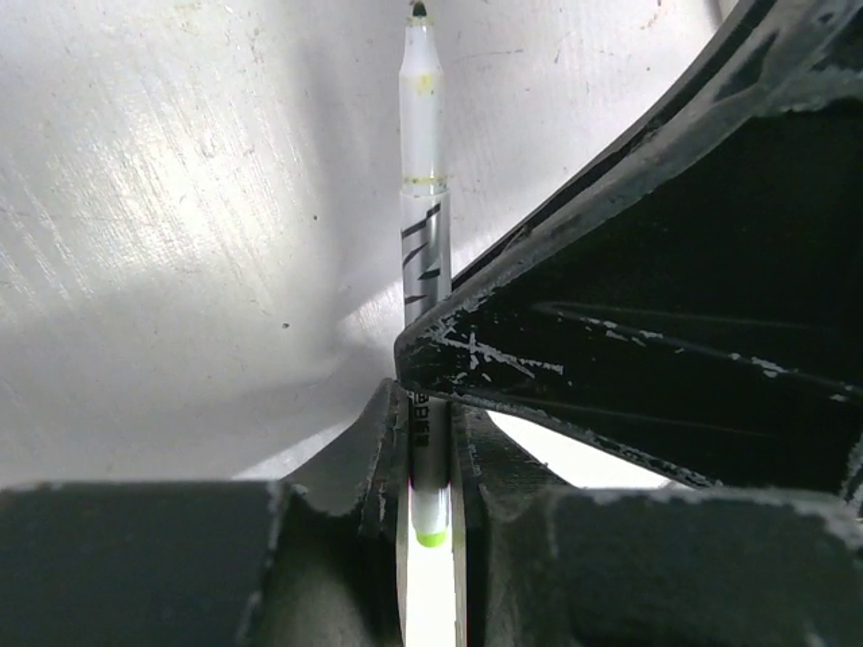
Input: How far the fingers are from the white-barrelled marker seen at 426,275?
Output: About 2.1 inches straight-line.
